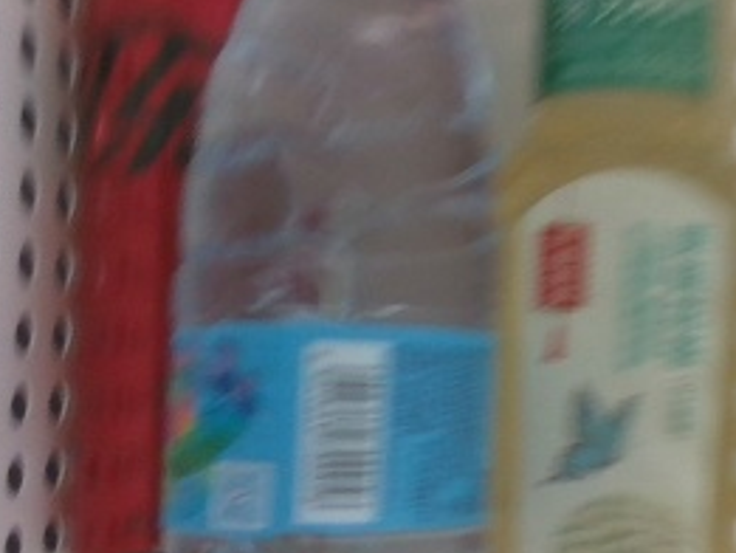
Distance of the point at (500,517) from camera < 400 mm?
=> yes
How far from the camera would you say the point at (246,86) is? Reply in plain English.
=> 256 mm, roughly.
is the point at (57,334) behind the point at (413,444) depth-wise
=> yes
Which is closest to the camera between the point at (32,170) and the point at (466,495)? Reply in plain English.
=> The point at (466,495) is in front.
Estimate the camera's range to the point at (542,359). Reply in plain English.
=> Looks like 261 mm.
